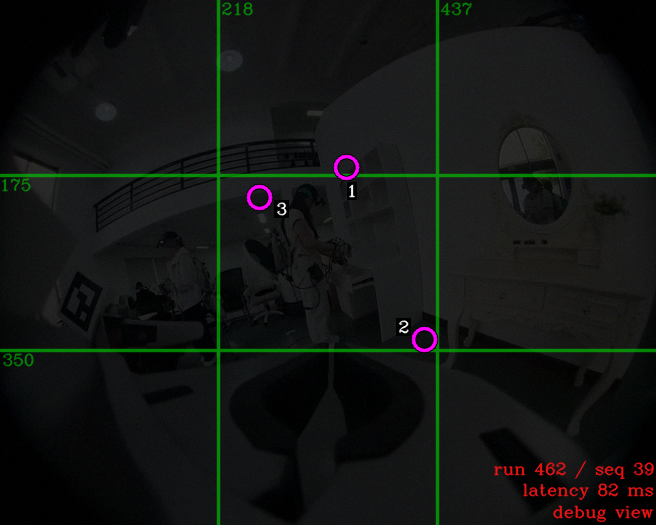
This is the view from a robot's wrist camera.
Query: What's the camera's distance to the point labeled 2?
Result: It's about 1.22 m away.
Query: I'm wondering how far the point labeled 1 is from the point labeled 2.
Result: Estimated: 2.56 m.
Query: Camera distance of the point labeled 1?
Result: About 2.25 m.
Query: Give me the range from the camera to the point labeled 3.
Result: The point labeled 3 sits about 3.17 m away.
